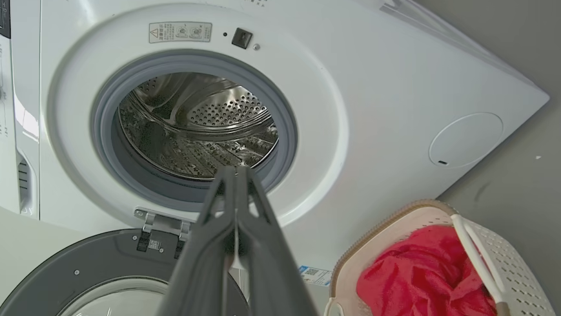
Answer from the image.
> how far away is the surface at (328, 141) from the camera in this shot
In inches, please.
Approximately 21.1 inches
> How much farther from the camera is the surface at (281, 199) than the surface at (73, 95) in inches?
Approximately 7.6 inches
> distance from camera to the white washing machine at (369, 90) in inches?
Approximately 18.3 inches
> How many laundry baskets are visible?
There is one laundry basket.
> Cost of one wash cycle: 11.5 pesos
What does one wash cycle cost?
11.5 pesos
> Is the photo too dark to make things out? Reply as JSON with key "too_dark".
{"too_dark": false}
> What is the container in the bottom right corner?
It is a laundry basket with red fabric inside.
